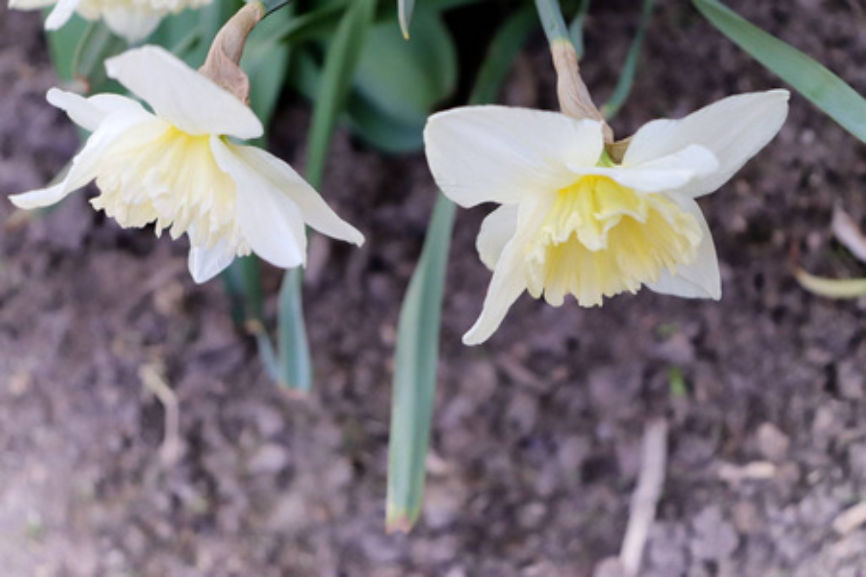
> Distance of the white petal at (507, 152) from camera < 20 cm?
no
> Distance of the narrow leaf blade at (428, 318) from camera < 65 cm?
yes
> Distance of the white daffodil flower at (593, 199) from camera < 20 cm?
no
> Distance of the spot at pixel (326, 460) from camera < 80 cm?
yes
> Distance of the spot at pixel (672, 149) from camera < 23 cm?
no
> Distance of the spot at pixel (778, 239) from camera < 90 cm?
yes
